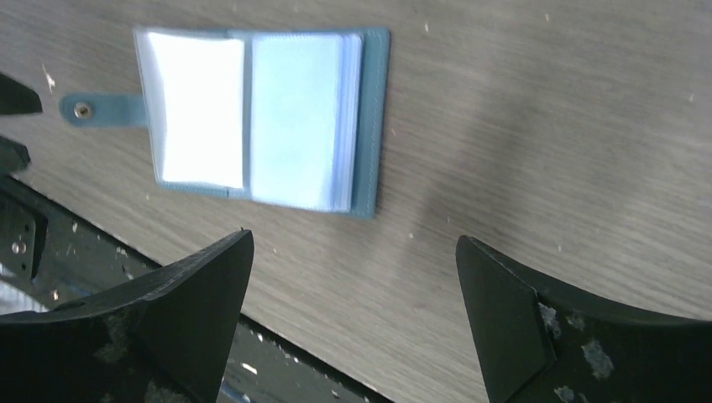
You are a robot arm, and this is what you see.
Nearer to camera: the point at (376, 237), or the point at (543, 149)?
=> The point at (543, 149).
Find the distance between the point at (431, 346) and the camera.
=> 8.5 inches.
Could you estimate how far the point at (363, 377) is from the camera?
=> 9.3 inches.
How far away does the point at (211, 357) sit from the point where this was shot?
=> 4.4 inches.
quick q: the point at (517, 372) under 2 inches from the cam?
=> Nope.
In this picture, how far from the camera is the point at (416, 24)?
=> 7.4 inches.
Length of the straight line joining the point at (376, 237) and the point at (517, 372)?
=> 5.1 inches.
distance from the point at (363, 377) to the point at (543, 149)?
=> 7.0 inches.
